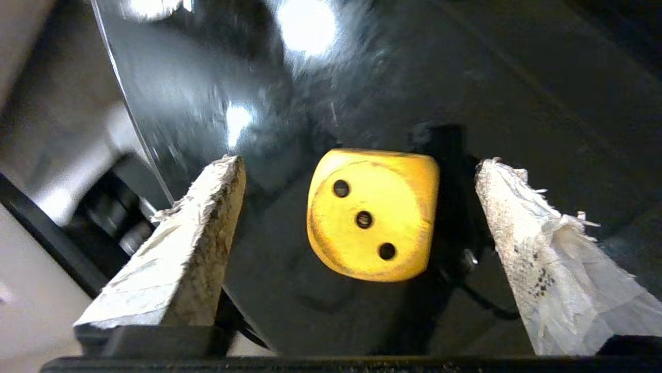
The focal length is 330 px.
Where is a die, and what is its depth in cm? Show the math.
Position in the image: (373, 214)
Endpoints: (364, 280), (378, 150)
Span in pixels = √((378 - 364)² + (280 - 150)²) = 131 px
True span ≈ 5.0 cm
Depth = focal length · true span / span in pixels = 330 · 5.0 / 131 = 12.6 cm
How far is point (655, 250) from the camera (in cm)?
14.3
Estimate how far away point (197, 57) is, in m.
0.20
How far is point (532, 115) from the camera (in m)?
0.15
